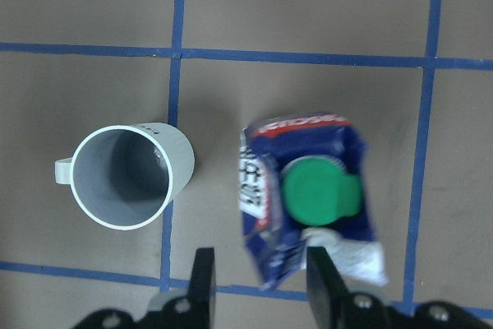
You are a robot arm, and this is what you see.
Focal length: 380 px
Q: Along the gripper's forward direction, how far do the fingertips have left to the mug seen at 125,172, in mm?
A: 228mm
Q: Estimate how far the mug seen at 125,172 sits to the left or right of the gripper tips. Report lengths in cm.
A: Left by 12.1cm
